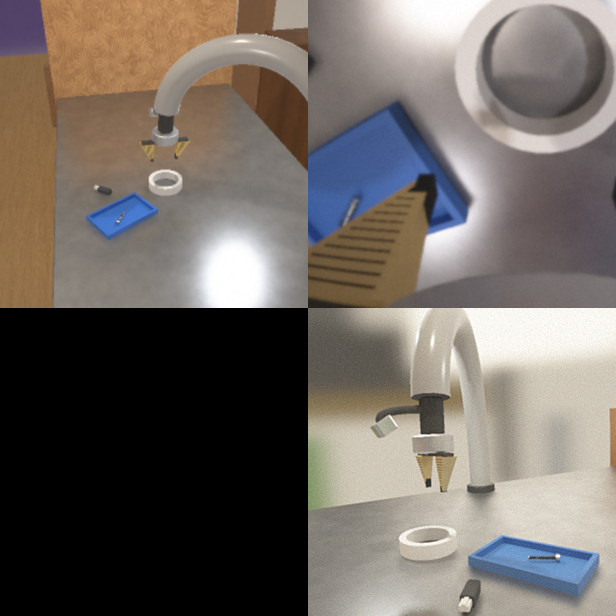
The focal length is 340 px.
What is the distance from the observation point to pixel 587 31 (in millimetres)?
180

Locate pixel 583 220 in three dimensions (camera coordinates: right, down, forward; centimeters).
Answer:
(9.4, 5.3, 25.1)

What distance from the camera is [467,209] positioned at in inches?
10.35

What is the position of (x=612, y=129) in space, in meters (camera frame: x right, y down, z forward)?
(0.098, -0.017, 0.208)

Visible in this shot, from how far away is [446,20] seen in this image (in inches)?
7.63

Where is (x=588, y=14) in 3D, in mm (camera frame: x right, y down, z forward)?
(62, -72, 154)

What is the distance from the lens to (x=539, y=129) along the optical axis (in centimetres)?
20.3

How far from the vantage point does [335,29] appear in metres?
0.209

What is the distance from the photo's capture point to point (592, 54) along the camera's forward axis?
0.187 m

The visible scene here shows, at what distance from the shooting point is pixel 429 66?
0.211 meters

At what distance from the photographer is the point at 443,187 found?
244 millimetres

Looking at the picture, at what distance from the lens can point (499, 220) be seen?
265mm
